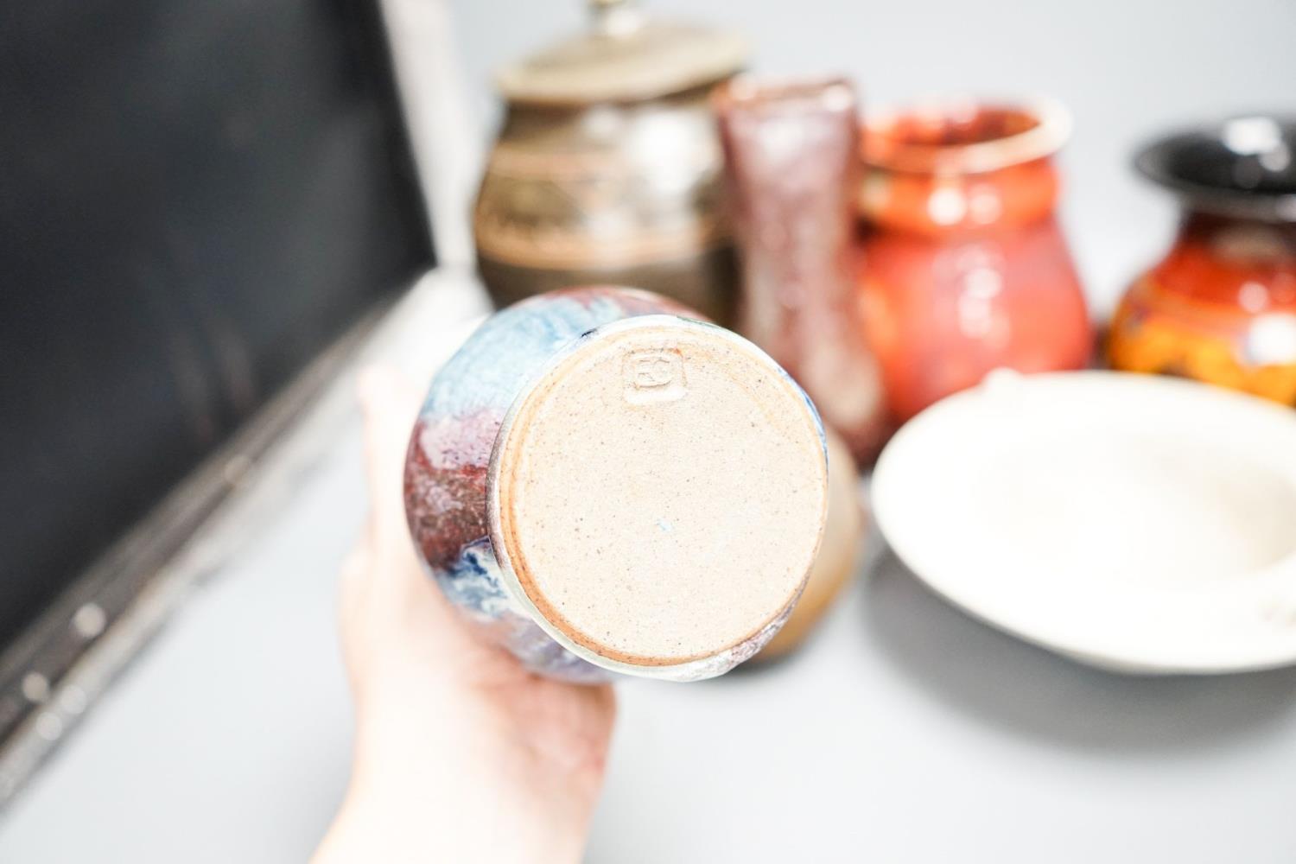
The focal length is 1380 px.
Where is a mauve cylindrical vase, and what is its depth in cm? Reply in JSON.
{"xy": [801, 241], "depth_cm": 59.4}
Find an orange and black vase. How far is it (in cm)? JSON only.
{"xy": [966, 248], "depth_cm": 61.6}
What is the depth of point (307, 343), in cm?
78.4
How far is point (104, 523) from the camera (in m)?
0.625
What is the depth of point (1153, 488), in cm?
58.0
